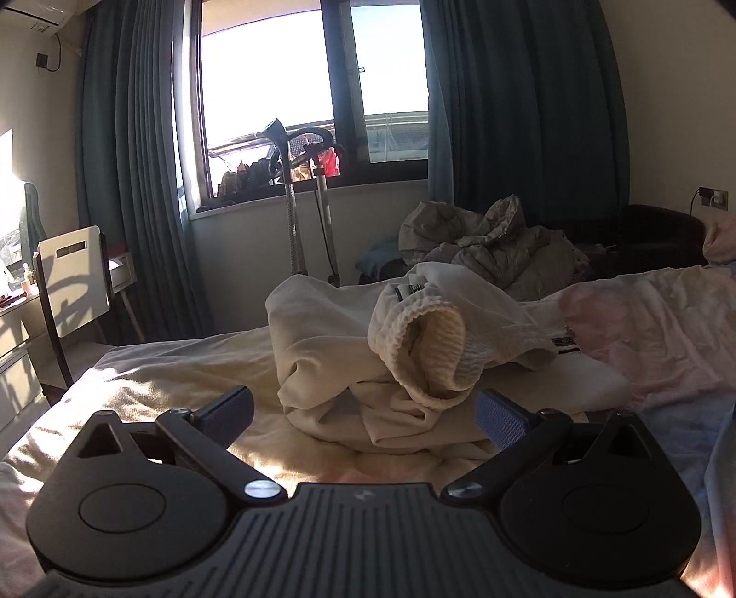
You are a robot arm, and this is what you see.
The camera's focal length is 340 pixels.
(1) What's the depth to the point at 357,380? Report lengths in millimeters. Return JSON.
Solution: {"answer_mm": 335}
(2) Find which of the point at 355,327 and the point at 351,25 lies farther from the camera. Return JSON.
Solution: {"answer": "point at 351,25"}
(3) What's the camera depth reading for the cream-white garment @ 349,349? Report lengths in millimeters. Return JSON.
Solution: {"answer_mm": 336}
